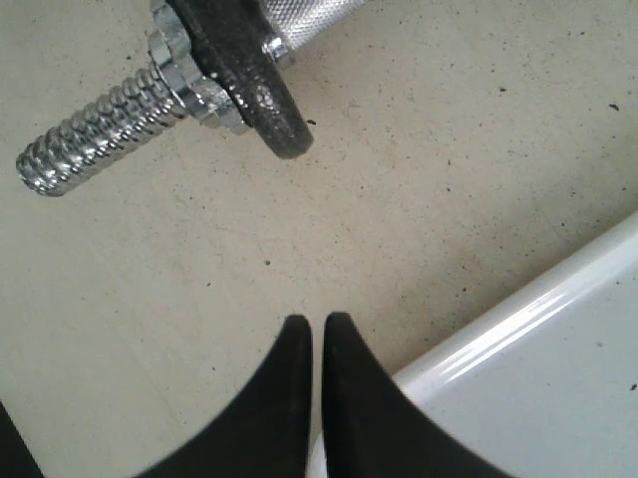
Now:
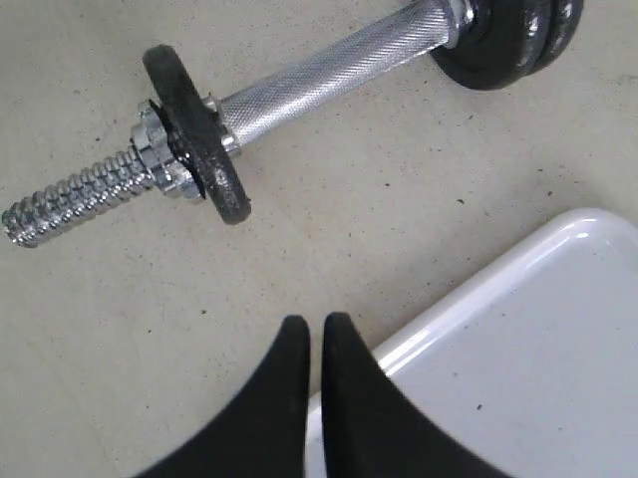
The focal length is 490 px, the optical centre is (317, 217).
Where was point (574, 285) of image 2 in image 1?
out of view
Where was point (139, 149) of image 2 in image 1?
[158, 65]
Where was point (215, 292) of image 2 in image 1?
[279, 239]
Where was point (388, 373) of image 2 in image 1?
[502, 342]
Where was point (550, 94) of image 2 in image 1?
out of view
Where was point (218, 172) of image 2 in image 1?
[259, 89]
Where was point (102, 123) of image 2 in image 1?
[132, 36]
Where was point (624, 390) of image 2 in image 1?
out of view
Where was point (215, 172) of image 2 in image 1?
[255, 90]
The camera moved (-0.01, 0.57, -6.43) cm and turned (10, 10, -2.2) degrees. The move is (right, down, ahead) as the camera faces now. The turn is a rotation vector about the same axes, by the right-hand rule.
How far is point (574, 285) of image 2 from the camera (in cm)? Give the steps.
Match in image 1: out of view, so can't triangulate
Depth by eye ≈ 27.4 cm
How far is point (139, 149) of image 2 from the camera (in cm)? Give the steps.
Match in image 1: (158, 65)
Lens distortion: small
With the camera's turn undone = (158, 65) rotated by (-10, -10, 2.2) degrees = (70, 140)
Shift in x = 70 − 139 = -69 px
Pixels from centre = 70 − 317 = -247 px
Depth = (focal length × move right − pixels from centre × move ahead) ÷ shift = (490 × (-0.01) − (-247) × (-6.43)) ÷ (-69) = (-4.9 − 1588.21) ÷ (-69) = -1593.11 ÷ (-69) = 23.1 cm
